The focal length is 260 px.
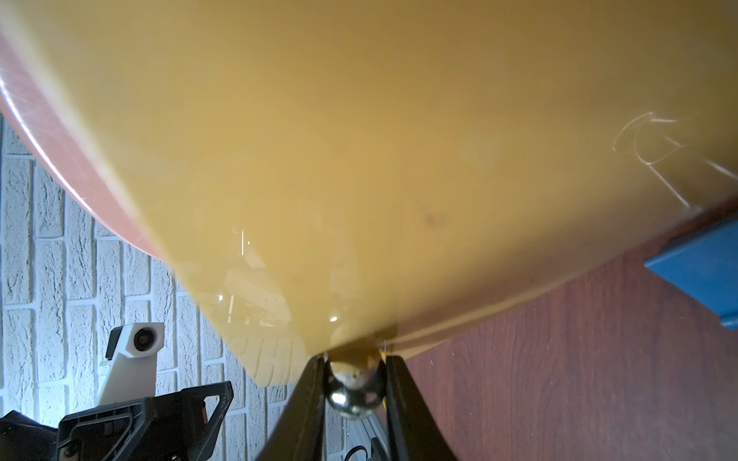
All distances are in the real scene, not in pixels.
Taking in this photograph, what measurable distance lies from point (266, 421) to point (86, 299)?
0.444 metres

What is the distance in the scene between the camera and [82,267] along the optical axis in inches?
20.19

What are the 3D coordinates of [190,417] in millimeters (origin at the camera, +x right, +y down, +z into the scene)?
(-162, 173, 252)

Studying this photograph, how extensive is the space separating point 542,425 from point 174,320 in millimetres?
647

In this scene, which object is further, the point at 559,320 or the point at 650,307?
the point at 559,320

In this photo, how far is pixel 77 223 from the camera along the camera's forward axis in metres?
0.513

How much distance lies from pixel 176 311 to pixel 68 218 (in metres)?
0.263

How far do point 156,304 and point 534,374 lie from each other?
0.665 meters

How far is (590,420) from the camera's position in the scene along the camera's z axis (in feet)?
0.452

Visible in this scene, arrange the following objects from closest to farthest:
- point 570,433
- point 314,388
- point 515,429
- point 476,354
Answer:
point 314,388
point 570,433
point 515,429
point 476,354

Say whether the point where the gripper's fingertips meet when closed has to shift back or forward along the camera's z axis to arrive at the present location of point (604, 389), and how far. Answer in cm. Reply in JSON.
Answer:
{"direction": "forward", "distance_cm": 3.7}

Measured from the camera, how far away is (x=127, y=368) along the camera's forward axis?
26.1cm

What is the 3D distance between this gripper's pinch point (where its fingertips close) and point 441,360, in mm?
204

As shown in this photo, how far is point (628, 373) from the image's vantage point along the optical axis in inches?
4.81

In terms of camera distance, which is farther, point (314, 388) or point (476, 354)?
point (476, 354)

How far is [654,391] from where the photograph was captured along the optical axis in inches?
4.49

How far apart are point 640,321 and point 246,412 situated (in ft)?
2.305

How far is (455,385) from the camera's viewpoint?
24.5 cm

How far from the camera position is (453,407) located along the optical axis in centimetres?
24.7

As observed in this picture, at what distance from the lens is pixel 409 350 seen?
10.8 cm

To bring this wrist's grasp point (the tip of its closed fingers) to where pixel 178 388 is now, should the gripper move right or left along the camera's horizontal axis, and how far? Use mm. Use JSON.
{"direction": "left", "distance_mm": 381}

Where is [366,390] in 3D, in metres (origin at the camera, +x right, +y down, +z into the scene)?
(0.003, 0.047, 0.080)

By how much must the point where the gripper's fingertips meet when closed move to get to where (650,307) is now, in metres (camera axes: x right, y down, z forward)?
(0.129, -0.017, 0.019)

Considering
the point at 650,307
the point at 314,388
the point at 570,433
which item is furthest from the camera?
the point at 570,433

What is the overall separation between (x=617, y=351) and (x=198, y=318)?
0.662 meters

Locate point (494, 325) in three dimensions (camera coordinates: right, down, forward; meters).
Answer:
(0.106, 0.071, 0.199)

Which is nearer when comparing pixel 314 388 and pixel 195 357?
pixel 314 388
